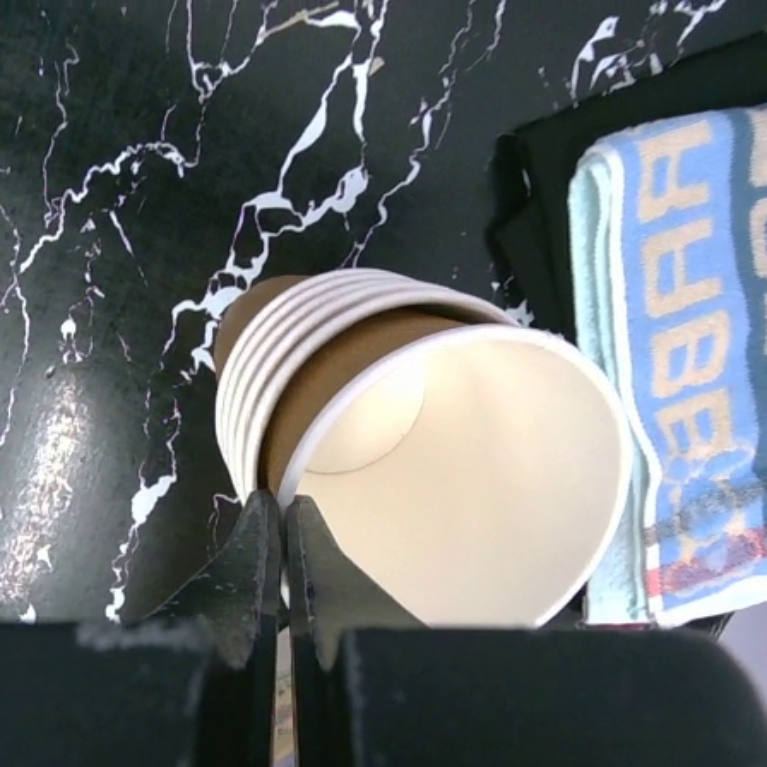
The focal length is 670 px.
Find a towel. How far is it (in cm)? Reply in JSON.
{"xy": [701, 213], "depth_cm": 28.9}
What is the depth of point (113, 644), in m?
0.034
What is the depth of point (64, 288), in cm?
27.1
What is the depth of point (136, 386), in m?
0.290
